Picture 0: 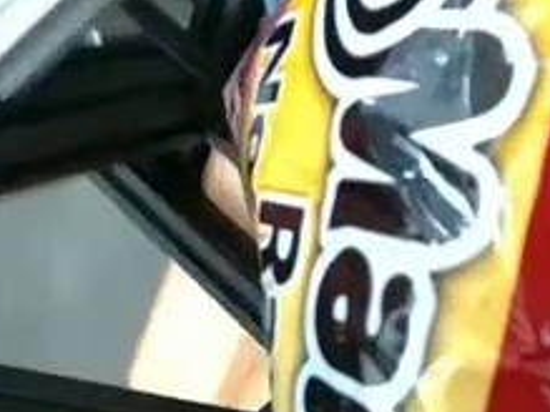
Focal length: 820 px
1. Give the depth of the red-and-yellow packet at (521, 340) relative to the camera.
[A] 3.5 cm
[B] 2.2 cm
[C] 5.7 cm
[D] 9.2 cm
C
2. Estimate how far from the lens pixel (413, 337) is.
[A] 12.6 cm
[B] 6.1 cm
B
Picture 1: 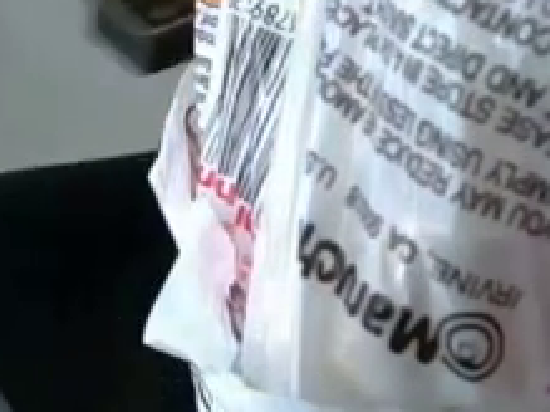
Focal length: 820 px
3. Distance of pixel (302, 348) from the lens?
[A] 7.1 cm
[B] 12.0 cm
A
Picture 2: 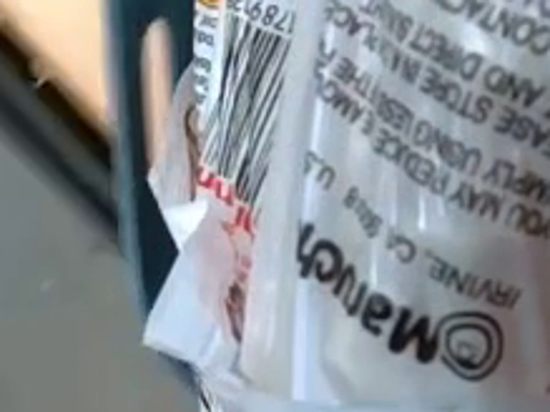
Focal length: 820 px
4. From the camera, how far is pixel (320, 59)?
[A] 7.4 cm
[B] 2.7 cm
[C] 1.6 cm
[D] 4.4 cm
A
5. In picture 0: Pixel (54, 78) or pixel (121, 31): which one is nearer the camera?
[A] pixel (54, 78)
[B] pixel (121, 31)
A
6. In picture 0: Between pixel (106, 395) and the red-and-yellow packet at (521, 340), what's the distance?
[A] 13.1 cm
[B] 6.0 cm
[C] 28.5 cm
A
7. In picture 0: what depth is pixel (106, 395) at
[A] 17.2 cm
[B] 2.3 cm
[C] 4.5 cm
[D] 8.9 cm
A
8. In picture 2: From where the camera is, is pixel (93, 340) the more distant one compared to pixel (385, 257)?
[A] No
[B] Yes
B
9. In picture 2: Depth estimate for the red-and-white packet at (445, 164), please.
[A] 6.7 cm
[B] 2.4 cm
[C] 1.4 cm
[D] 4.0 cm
A
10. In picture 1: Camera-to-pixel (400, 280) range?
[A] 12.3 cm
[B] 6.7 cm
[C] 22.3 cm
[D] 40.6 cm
B
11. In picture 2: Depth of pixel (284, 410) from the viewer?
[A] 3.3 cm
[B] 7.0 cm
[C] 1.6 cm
B
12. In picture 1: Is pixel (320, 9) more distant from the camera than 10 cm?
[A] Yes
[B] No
B
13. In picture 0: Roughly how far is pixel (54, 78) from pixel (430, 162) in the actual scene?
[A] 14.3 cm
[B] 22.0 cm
B
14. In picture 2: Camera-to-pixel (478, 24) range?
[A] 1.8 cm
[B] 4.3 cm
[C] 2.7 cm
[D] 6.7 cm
D
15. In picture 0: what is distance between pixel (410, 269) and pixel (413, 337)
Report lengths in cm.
0.5 cm
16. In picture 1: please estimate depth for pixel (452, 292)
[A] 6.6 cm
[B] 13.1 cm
A
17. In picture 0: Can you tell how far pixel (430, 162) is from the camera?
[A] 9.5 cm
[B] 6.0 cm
B
